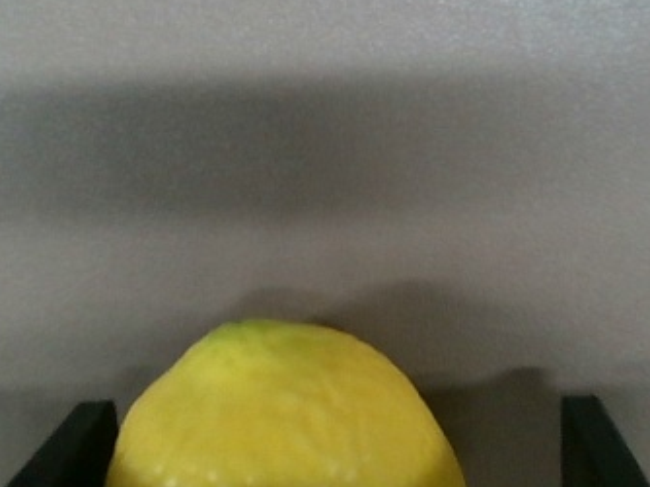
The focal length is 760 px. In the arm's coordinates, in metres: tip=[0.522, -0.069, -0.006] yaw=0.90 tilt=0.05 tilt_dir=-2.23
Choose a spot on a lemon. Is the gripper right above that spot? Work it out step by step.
Lemon: at (281, 472)
Going straight down, the gripper lands at: (342, 409)
Error right in the picture ≈ -0.004 m
Error up in the picture ≈ 0.013 m (measured parallel to the ground, though from here the point appears below the landing spot)
Picture right, in the arm's axes = (cos(yaw), sin(yaw)) = (cos(0.90), sin(0.90)) = (0.622, 0.783)
Picture up, in the arm's axes = (-sin(yaw), cos(yaw)) = (-0.783, 0.622)
Move = error right × picture right + error up × picture up = -0.004 × (0.622, 0.783) + 0.013 × (-0.783, 0.622) = (-0.013, 0.005) m
Target = tip + move = (0.522, -0.069) + (-0.013, 0.005) = (0.509, -0.064) m
Length of the move = √((-0.013)² + 0.005²) = 0.014 m
Lined up (within 0.02 m)? 0.014 < 0.02, so yes
